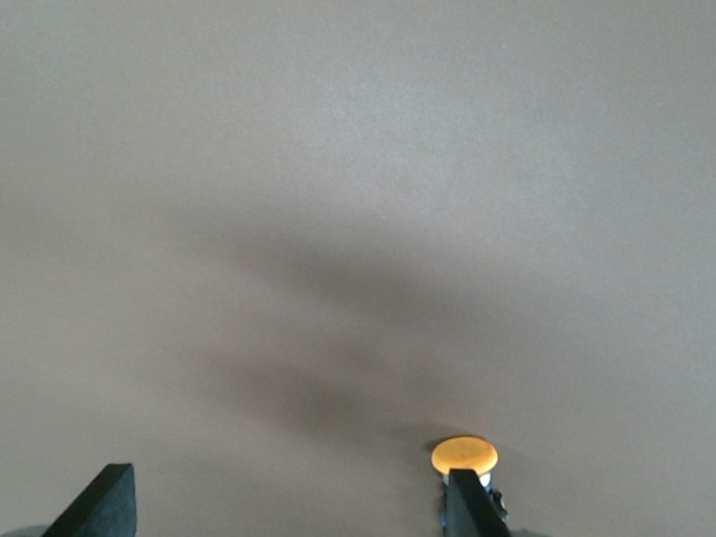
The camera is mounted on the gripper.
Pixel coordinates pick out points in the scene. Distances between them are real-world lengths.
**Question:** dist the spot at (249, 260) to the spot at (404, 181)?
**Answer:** approximately 10.6 cm

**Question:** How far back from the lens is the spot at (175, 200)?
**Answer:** approximately 32.8 cm

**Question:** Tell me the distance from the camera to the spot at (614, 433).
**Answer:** approximately 33.0 cm

